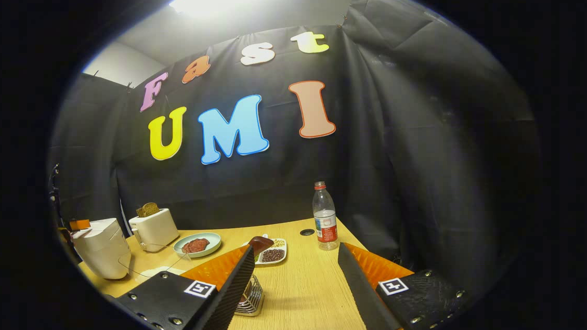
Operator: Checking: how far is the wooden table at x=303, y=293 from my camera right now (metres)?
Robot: 0.244
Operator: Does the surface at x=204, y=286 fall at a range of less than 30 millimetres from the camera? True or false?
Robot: false
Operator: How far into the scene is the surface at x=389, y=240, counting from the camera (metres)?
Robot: 0.562
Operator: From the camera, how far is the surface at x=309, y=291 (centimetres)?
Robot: 24.7
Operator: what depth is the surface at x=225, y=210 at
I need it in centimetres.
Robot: 69.2
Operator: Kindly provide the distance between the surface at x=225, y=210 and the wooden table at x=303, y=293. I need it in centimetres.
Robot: 56.3
